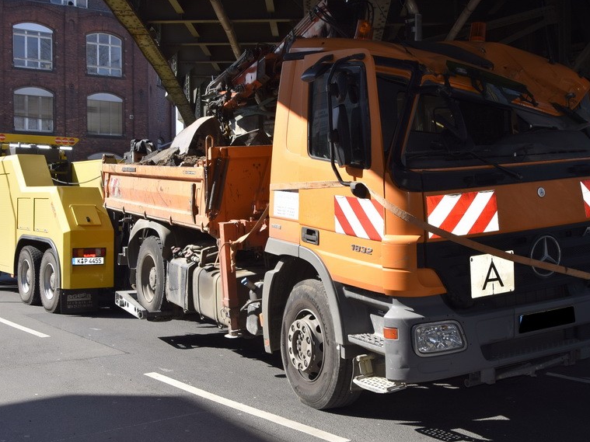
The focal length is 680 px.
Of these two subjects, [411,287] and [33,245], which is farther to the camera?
[33,245]

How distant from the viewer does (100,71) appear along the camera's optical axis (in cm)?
4037

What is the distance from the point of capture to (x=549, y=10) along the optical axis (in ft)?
36.6

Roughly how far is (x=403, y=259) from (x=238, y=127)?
12.6 ft

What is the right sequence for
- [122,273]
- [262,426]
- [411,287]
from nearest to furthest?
[411,287]
[262,426]
[122,273]

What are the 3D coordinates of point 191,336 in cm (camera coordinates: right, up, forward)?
(-130, -146, 854)

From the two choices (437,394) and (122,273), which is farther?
(122,273)

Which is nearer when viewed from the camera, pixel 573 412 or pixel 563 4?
pixel 573 412

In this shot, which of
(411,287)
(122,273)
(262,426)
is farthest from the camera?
(122,273)

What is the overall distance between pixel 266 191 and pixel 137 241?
298 cm

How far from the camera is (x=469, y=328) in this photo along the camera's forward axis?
427 centimetres

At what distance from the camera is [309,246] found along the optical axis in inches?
202

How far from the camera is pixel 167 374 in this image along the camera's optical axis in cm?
656

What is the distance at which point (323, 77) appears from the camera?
5030mm

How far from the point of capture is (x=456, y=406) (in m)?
5.42

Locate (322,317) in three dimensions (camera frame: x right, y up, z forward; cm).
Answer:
(20, -70, 496)

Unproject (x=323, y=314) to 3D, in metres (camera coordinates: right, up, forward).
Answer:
(0.21, -0.68, 4.94)

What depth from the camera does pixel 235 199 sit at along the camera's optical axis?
21.2 ft

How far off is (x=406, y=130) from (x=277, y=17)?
29.4 ft

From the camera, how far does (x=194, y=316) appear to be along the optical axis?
9444 mm

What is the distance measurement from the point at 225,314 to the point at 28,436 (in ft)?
6.84

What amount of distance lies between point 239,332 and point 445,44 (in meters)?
3.09

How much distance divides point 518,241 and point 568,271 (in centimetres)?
50
